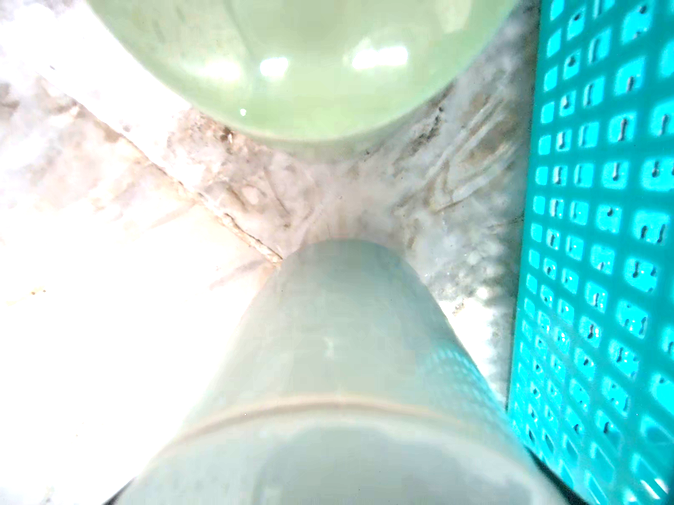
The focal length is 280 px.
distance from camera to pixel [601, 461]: 0.083 m
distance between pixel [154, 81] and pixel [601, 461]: 0.207 m
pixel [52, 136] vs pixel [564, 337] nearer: pixel [564, 337]
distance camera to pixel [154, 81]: 0.123 m
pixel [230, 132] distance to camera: 0.127 m
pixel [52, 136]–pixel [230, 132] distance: 0.077 m
